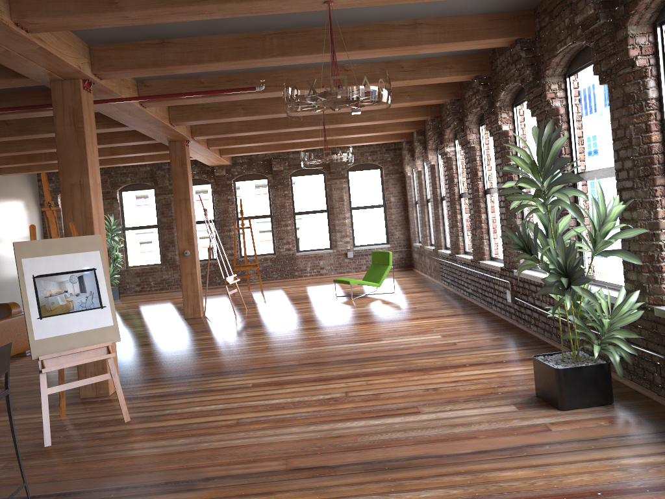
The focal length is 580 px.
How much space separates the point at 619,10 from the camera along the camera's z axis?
4143mm

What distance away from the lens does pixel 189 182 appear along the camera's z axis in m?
10.0

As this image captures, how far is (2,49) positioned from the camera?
4539 mm

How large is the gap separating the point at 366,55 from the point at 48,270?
11.7 feet

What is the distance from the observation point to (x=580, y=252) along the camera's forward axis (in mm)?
5555

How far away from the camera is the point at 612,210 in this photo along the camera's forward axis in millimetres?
3873

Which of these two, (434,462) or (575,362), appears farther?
(575,362)

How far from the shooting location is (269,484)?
3.39m

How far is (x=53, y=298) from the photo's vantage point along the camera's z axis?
15.3 ft

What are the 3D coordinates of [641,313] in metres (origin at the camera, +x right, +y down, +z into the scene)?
(2.21, 0.65, 4.11)

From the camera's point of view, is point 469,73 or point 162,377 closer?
point 162,377

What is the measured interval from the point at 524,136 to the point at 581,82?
1550mm

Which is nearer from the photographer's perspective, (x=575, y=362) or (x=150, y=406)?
(x=575, y=362)

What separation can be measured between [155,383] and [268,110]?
4.31 metres

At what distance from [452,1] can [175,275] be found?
11.3 meters

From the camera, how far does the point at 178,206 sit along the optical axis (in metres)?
9.95

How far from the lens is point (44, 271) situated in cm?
468

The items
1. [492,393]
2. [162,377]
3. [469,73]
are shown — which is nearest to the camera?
[492,393]

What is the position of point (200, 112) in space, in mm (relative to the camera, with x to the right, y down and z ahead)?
(-1950, -1625, 8488)

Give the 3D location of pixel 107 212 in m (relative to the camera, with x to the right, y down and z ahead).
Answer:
(-5.75, -0.26, 14.71)

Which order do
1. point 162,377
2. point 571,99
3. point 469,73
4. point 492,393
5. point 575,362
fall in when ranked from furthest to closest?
point 469,73 > point 162,377 > point 571,99 > point 492,393 > point 575,362

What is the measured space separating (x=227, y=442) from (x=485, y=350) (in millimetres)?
3034

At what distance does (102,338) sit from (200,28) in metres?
2.91
